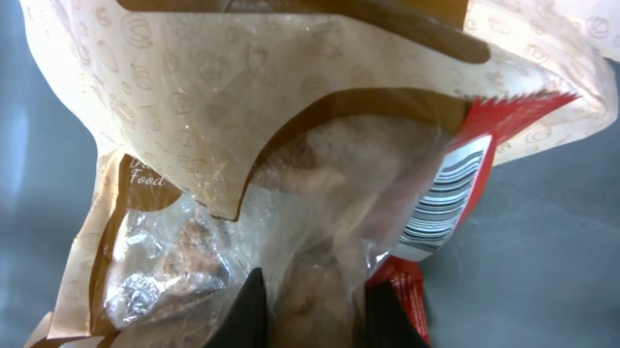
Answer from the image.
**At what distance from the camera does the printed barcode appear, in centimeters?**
Roughly 8.6 cm.

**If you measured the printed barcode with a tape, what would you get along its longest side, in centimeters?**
Roughly 3.5 cm.

